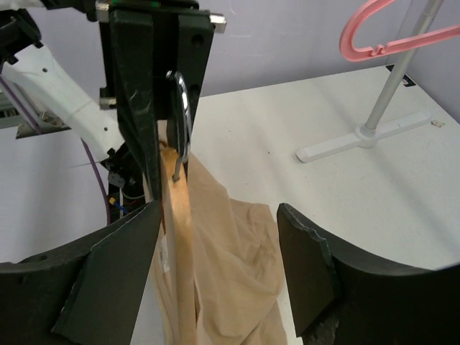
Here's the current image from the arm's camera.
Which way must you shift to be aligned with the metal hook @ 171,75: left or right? left
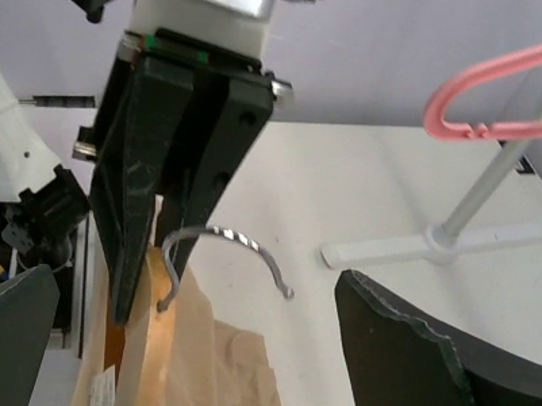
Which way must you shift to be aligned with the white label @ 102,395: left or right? left
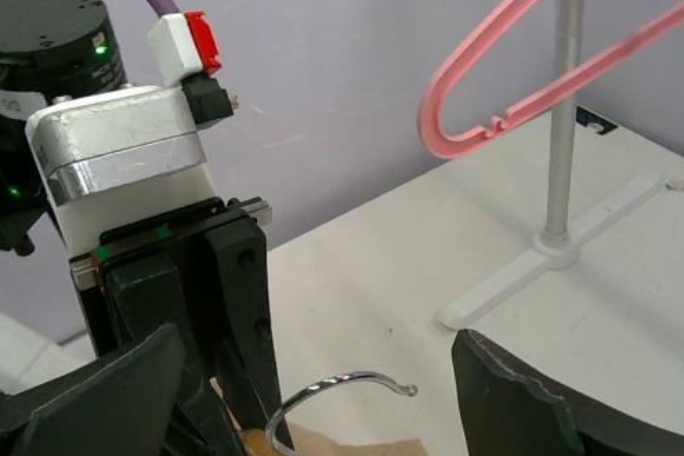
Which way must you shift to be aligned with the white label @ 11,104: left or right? left
